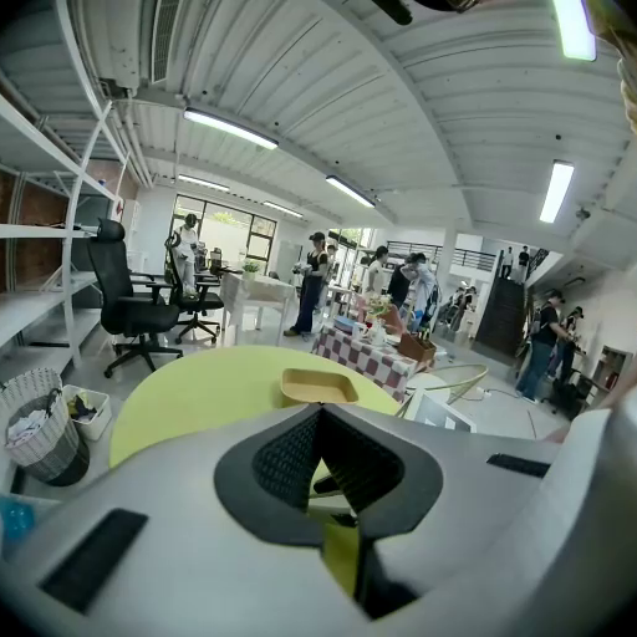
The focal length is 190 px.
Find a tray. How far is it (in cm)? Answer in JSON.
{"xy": [301, 386], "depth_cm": 43.5}
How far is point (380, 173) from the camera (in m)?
2.755
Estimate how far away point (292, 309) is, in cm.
211.7
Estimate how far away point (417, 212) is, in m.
3.815
